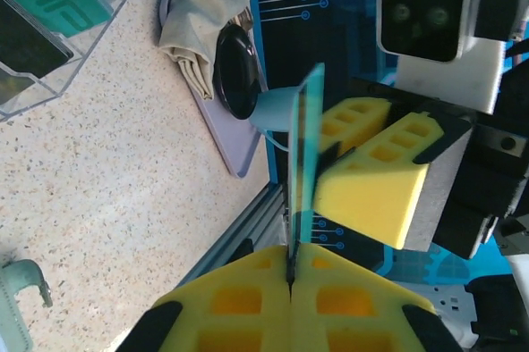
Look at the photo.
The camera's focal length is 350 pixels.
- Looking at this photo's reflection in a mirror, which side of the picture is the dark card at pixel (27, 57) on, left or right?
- Right.
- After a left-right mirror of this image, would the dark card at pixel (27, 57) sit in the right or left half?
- Right.
